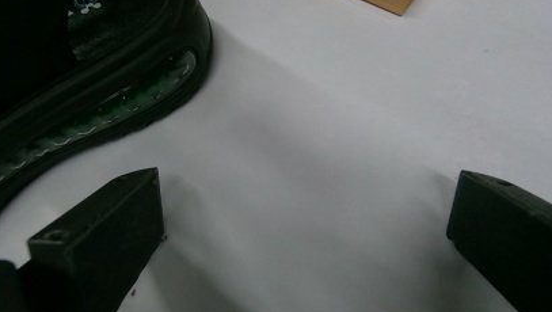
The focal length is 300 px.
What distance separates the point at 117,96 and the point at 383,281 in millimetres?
114

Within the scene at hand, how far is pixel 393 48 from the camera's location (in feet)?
0.458

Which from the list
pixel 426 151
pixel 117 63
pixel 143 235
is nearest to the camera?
pixel 143 235

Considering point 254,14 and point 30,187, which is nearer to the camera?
point 30,187

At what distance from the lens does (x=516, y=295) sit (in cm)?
6.6

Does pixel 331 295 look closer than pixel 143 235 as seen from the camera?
No

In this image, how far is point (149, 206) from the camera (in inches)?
3.12

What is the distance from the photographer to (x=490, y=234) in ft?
0.238

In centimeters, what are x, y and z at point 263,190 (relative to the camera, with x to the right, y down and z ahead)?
(-0.5, 1.3, 11.2)

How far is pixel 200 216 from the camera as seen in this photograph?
109 mm

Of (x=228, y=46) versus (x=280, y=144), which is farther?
(x=228, y=46)

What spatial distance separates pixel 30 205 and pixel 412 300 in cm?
14.3

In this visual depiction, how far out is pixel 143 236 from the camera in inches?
2.99

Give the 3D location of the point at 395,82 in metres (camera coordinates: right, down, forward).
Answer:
(0.053, -0.033, 0.132)

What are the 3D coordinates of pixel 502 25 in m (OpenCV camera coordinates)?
(0.112, -0.065, 0.145)

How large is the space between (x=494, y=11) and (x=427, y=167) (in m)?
0.099

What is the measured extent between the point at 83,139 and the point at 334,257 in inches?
4.07

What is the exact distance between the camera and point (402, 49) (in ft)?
0.457

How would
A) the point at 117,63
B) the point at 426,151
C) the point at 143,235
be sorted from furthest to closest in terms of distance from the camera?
the point at 426,151 → the point at 117,63 → the point at 143,235

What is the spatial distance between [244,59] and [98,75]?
0.063m

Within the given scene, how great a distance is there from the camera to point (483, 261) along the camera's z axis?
0.075 m

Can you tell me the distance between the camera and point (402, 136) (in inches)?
4.75

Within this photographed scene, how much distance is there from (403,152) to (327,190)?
0.115ft
